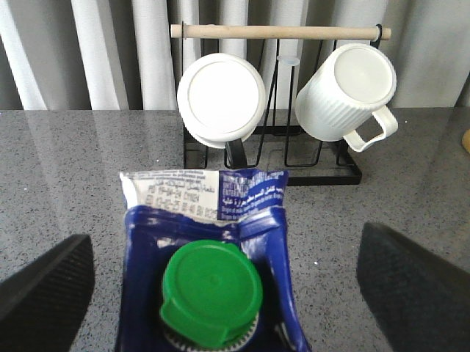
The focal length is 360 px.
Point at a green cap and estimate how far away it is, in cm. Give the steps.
Position in the image: (213, 289)
Endpoints: (187, 338), (234, 245)
Apparent size = sqrt((234 - 187)^2 + (338 - 245)^2) = 104 px
True size: about 3.1 cm
Distance = focal length * true size / apparent size = 360 * 3.1 / 104 = 10.7 cm
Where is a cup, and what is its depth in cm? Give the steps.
Position in the image: (349, 89)
Endpoints: (323, 140), (389, 60)
Apparent size = sqrt((389 - 323)^2 + (140 - 60)^2) = 104 px
True size: about 11.2 cm
Distance = focal length * true size / apparent size = 360 * 11.2 / 104 = 38.8 cm
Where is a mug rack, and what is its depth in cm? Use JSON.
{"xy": [340, 169], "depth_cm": 47.9}
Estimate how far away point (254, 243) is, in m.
0.127
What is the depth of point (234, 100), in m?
0.346
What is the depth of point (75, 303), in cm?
8.5
